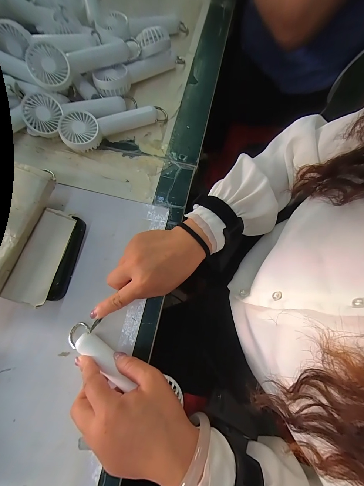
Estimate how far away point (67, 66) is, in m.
0.296
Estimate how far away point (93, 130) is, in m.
0.306
